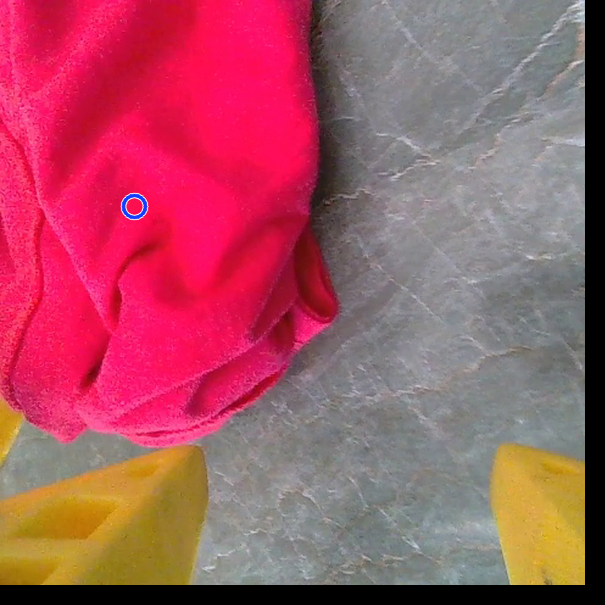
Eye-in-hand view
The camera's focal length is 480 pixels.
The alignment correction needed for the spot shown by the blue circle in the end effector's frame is 6 cm left and 3 cm up.
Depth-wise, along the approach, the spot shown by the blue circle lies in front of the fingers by 7 cm.
